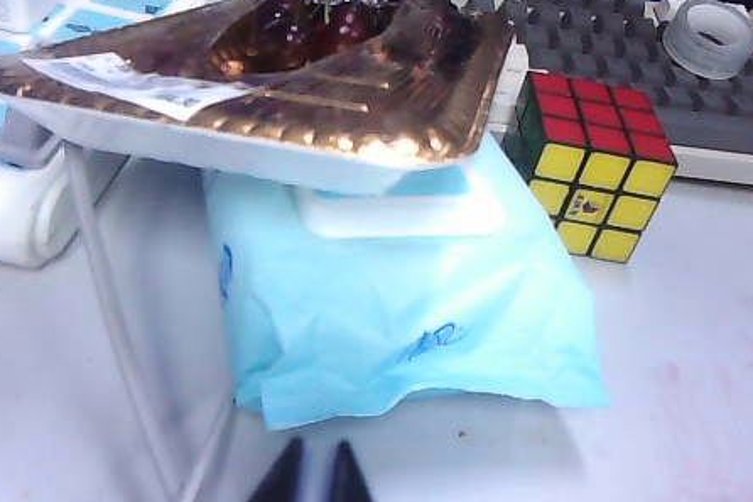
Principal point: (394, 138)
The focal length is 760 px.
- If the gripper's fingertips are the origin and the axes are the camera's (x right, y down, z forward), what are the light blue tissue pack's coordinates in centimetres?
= (-0.5, 1.6, 12.5)
